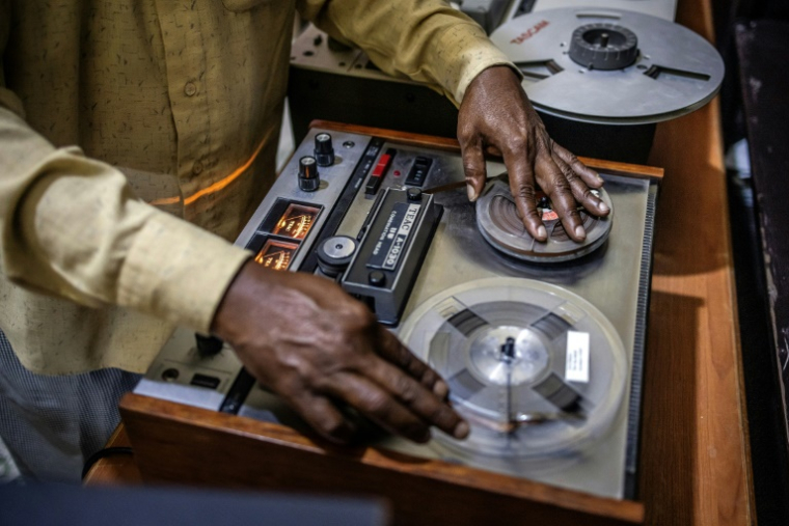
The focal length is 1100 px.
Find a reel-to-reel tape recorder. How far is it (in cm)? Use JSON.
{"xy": [461, 305], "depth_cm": 94.8}
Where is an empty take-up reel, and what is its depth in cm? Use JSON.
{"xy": [519, 238], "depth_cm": 100.9}
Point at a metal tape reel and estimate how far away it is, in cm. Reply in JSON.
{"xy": [620, 88], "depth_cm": 121.2}
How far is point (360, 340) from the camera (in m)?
0.839
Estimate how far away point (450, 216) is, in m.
1.066
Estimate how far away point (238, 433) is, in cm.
85.6
